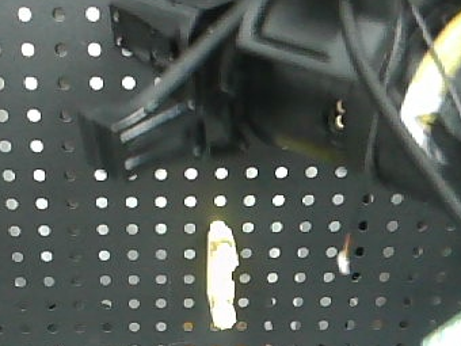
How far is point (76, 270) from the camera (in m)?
0.373
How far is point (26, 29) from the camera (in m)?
0.316
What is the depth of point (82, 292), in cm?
38.0
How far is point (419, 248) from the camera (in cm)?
37.3
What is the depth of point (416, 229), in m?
0.369
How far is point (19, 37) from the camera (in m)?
0.316
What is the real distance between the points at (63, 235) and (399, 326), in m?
0.203
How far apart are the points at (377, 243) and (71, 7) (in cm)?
20.3
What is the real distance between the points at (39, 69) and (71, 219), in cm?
7.9
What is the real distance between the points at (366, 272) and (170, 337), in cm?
11.9
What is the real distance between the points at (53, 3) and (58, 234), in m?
0.117
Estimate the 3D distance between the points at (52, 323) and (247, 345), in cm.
11.5
